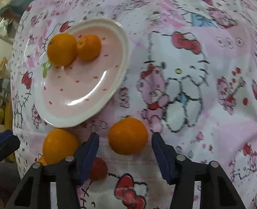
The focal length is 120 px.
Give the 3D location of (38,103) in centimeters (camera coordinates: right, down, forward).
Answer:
(-16.2, -0.2, 17.2)

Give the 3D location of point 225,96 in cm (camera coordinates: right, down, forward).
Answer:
(13.0, -1.1, 12.2)

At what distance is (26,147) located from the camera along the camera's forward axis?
17.8 cm

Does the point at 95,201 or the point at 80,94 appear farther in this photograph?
the point at 80,94

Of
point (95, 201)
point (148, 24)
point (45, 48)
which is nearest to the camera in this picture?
point (95, 201)

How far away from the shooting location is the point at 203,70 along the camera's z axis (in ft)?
0.403

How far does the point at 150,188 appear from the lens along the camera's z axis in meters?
0.114

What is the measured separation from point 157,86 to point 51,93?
0.185 meters

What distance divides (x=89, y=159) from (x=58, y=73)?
0.190 meters

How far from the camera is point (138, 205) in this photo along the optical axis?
10.4 cm

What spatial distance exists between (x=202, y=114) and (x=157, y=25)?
0.141 m

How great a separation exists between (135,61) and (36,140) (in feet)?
0.756

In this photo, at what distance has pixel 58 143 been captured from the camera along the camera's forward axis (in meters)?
0.126

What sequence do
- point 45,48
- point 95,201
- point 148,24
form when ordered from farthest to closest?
point 45,48 > point 148,24 > point 95,201

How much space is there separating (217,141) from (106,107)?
0.486 ft

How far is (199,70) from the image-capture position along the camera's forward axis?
4.87 inches

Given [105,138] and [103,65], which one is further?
[103,65]

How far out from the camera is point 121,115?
150 mm

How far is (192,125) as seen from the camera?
0.405ft

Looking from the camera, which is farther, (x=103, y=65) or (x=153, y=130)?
(x=103, y=65)

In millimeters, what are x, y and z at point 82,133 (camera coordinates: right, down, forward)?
(-66, 41, 161)

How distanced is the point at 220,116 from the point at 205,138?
0.037m

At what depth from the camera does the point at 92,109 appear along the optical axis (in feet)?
0.467
